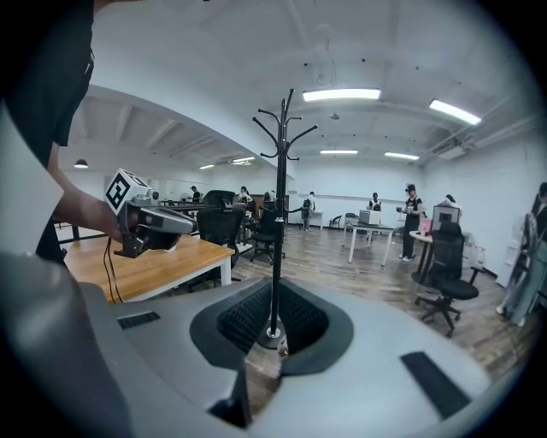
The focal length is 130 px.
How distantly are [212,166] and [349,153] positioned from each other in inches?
235.19

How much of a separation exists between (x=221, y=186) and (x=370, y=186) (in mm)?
6419

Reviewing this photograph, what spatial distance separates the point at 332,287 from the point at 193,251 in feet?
5.486

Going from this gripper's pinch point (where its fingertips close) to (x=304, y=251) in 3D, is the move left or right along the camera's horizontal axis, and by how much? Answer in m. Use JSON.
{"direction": "right", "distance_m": 0.675}

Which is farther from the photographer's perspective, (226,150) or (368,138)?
(226,150)

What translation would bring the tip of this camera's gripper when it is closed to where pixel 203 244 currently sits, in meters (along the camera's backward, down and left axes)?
(-0.774, 0.143, 0.524)

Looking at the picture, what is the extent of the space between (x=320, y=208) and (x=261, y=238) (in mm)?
3938

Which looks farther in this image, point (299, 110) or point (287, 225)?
point (287, 225)

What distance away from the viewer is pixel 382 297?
3.914 feet

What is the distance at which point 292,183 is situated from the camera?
572.2 centimetres

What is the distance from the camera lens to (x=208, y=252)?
74.8cm

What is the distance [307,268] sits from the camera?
207.4 cm

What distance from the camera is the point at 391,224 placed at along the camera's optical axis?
4.113m

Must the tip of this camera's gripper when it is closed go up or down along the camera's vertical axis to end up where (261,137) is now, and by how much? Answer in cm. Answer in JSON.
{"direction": "up", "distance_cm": 201.2}

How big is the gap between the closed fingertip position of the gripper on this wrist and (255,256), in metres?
2.335

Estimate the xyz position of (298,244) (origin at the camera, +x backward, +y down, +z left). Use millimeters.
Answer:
(-3337, 695, -619)

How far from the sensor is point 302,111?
8.684 ft

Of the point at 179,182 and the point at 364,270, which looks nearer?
the point at 364,270

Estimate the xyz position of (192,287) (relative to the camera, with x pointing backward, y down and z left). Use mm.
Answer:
(-1308, 854, 1006)

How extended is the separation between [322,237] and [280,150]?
383.9 cm

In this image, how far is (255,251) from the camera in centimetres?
263.0

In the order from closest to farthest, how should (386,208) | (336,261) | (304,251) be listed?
(336,261)
(304,251)
(386,208)

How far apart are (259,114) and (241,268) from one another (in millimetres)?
3374

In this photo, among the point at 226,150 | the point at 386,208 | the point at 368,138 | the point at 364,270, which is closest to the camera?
the point at 364,270

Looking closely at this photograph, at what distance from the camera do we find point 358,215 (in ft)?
15.577

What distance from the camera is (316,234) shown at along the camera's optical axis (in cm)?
436.6

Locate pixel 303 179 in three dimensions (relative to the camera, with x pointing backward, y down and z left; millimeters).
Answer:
(-5493, -1703, -1259)
